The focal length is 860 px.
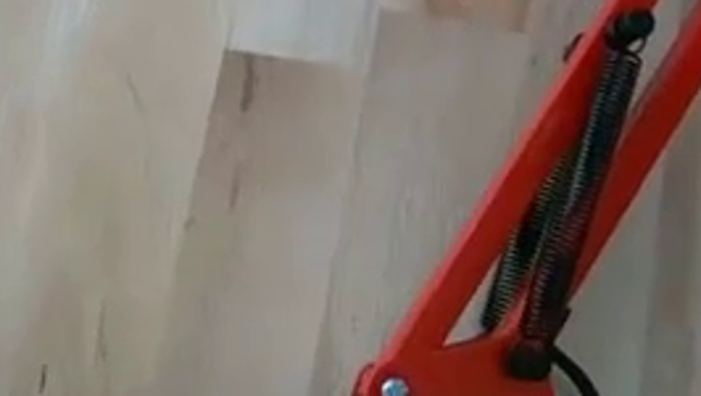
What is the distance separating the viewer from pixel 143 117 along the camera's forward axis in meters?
0.259

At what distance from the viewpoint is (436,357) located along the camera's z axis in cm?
20.5

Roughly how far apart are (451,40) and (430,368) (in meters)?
0.111

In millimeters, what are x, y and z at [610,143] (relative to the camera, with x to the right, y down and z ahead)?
(60, -12, 208)

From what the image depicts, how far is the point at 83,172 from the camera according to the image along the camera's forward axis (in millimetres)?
252

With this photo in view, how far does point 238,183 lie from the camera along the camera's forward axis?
25.3 cm

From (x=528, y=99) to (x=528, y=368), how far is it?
0.303 ft

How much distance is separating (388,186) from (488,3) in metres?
0.066

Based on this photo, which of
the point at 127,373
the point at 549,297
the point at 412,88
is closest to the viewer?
the point at 549,297

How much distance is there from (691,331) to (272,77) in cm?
14.1

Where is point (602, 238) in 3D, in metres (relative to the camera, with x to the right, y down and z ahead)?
(0.060, 0.010, 0.212)

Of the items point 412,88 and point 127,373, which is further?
point 412,88

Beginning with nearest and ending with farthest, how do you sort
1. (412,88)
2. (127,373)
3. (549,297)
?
(549,297)
(127,373)
(412,88)

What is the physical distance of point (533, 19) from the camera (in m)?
0.274

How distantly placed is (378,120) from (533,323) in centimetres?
8.4

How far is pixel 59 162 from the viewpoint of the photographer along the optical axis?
9.95 inches

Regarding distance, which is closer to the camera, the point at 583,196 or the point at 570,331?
the point at 583,196

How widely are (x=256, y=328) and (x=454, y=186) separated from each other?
2.81 inches

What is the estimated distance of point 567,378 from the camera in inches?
9.37

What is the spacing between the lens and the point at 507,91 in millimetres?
267

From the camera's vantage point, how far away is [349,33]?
27.0 centimetres

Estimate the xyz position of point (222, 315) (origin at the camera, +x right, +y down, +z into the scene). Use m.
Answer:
(-0.037, 0.034, 0.241)

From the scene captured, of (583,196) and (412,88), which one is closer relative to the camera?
(583,196)
